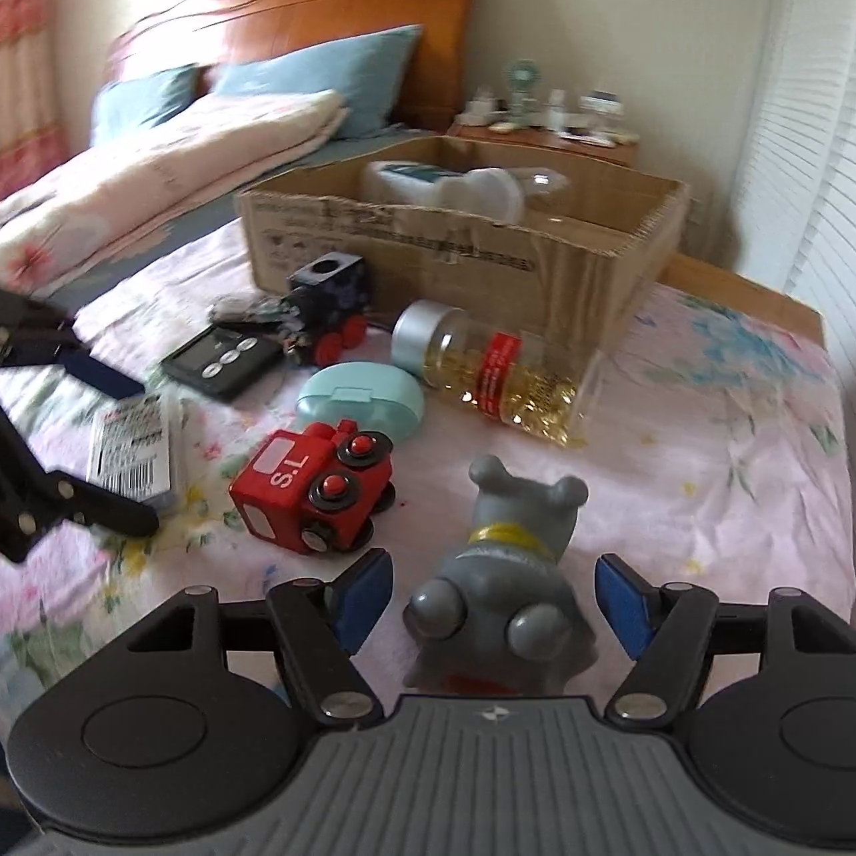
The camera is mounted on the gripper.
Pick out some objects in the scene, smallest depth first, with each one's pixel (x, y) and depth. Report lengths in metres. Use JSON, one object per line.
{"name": "gray bear figurine", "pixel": [500, 613], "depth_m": 0.117}
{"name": "red toy block", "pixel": [319, 489], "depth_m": 0.163}
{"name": "cardboard box", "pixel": [581, 264], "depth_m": 0.206}
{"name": "glitter bottle", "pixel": [523, 382], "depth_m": 0.215}
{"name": "white bottle", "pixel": [496, 194], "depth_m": 0.338}
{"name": "blue pillow", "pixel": [367, 71], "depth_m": 0.987}
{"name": "wooden nightstand", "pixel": [623, 155], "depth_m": 1.026}
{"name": "white bottle", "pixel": [556, 115], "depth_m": 1.116}

